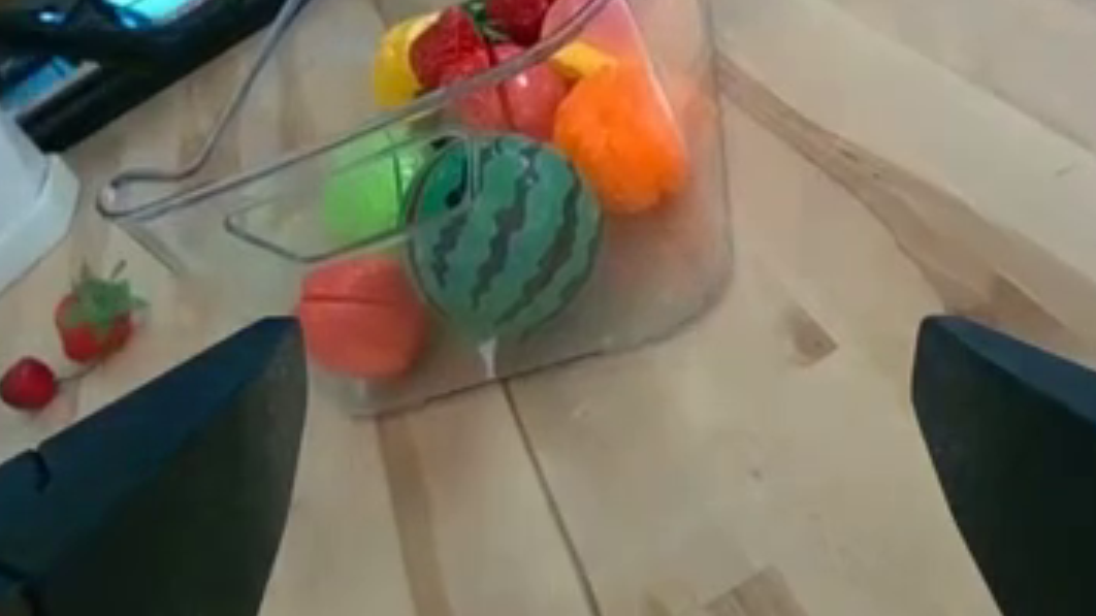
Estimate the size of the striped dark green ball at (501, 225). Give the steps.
Actual span ≈ 6.0 cm
Edges: (501, 137), (501, 338)
Span in the image = 338 − 137 = 201 px
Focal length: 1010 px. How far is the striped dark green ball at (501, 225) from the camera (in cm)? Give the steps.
Distance from the camera = focal length × actual span ÷ span in the image = 1010 × 6.0 ÷ 201 = 30.1 cm
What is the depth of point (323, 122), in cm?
53.4
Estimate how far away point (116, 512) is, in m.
0.065
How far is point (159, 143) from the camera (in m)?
0.633
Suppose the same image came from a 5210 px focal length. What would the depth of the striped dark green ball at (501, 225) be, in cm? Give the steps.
Distance from the camera = focal length × actual span ÷ span in the image = 5210 × 6.0 ÷ 201 = 155.5 cm
